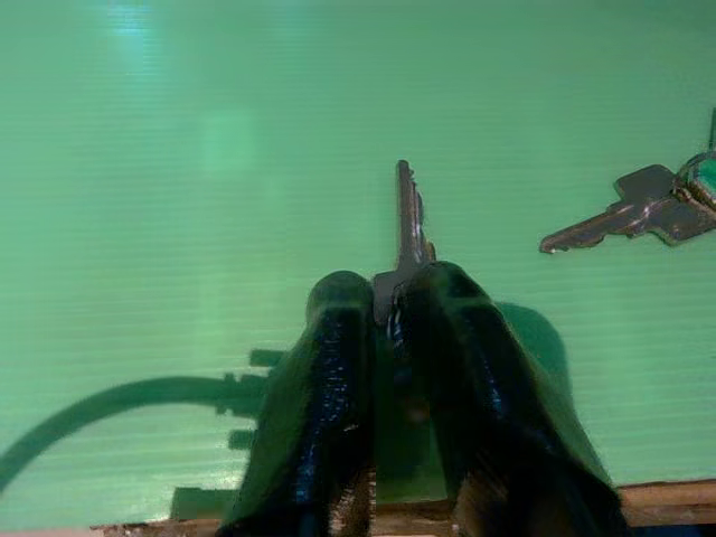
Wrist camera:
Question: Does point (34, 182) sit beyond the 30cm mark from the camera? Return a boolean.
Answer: False

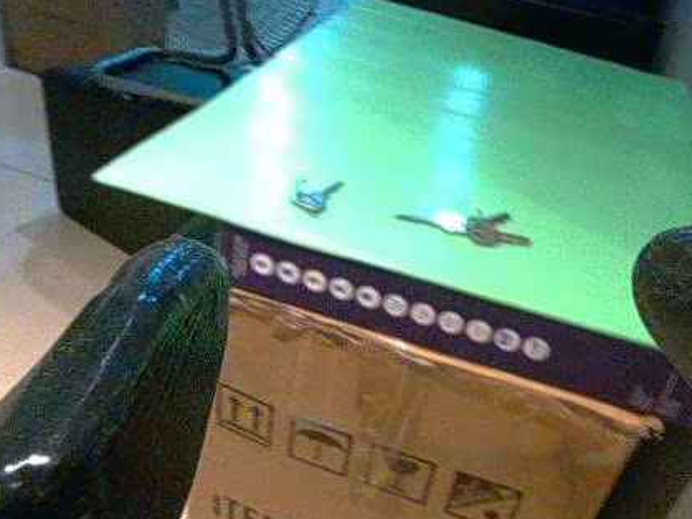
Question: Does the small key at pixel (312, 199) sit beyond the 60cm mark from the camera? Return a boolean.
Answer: False

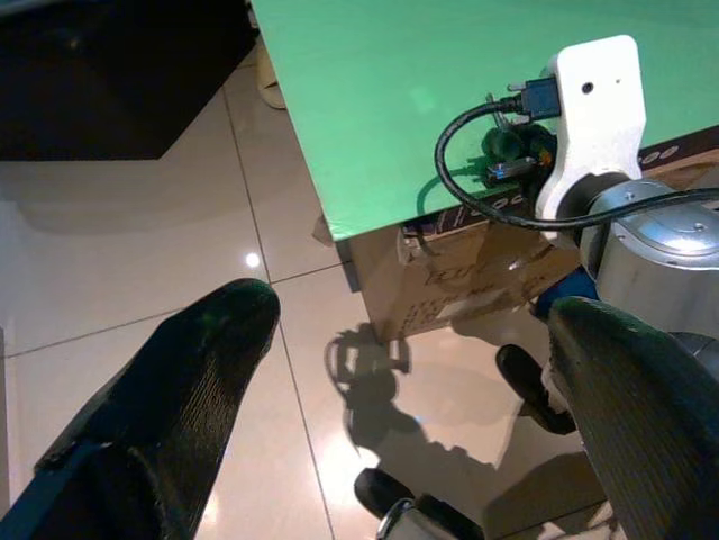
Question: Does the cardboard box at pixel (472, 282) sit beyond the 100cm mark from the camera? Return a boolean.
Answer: False

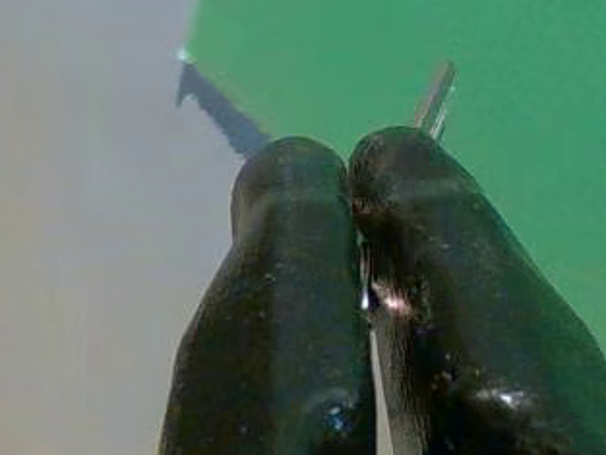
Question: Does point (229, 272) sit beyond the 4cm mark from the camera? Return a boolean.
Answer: True

